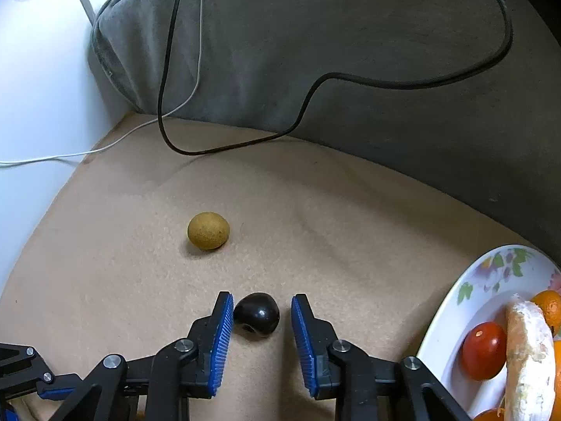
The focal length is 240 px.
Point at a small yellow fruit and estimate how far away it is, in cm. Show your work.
Pixel: (208, 230)
Edge pixels: (193, 245), (222, 216)
Span in the image = √((222 − 193)² + (245 − 216)²) = 41 px
Actual span ≈ 2.6 cm
Depth = focal length × actual span ÷ span in the image = 240 × 2.6 ÷ 41 = 15.2 cm
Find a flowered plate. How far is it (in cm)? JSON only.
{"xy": [453, 325], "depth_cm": 8.1}
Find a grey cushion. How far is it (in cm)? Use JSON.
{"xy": [336, 52], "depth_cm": 11.2}
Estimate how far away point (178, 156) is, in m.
0.222
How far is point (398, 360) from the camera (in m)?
0.100
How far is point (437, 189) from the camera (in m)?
0.146
